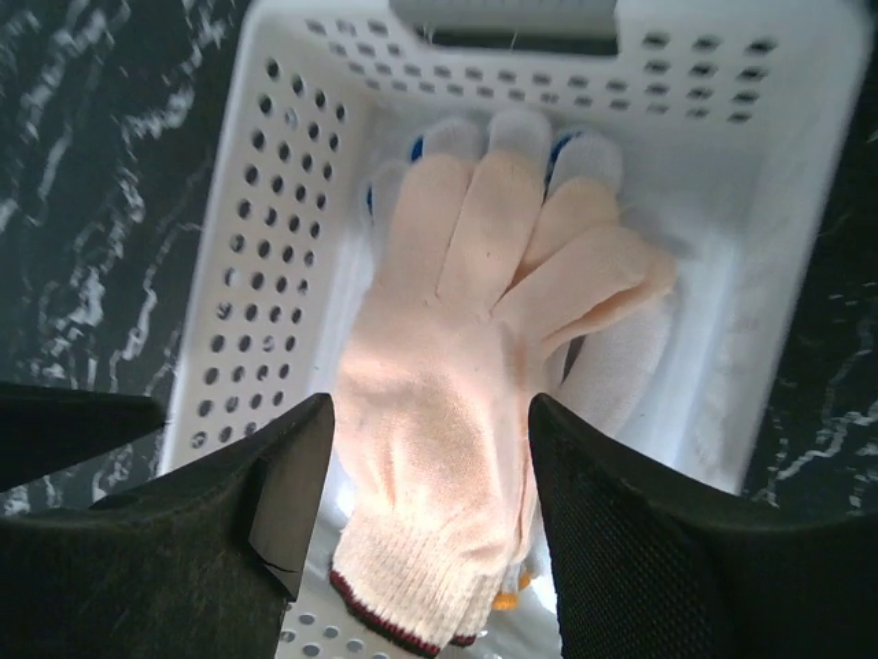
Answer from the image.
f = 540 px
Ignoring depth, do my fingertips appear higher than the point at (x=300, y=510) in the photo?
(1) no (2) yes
(2) yes
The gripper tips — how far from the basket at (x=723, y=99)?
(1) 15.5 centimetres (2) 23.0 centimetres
(1) 15.5 centimetres
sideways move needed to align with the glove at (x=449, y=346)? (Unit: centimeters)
0.6 centimetres to the right
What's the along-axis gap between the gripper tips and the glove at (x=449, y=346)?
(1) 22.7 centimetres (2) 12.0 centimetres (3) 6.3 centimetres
(3) 6.3 centimetres
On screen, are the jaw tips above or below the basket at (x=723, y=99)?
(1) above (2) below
(2) below
